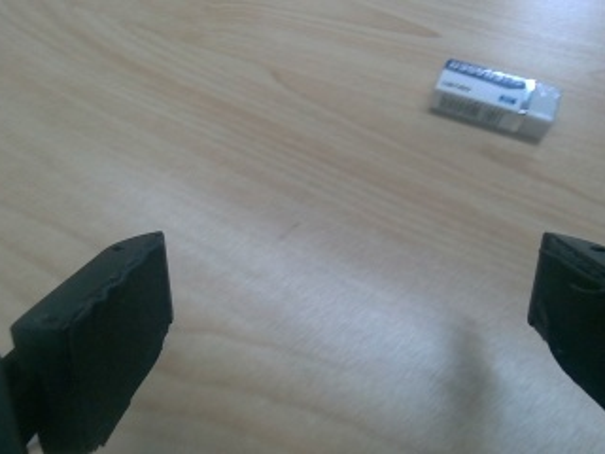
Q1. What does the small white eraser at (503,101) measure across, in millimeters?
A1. About 20 mm

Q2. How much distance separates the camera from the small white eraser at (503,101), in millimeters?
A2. About 147 mm

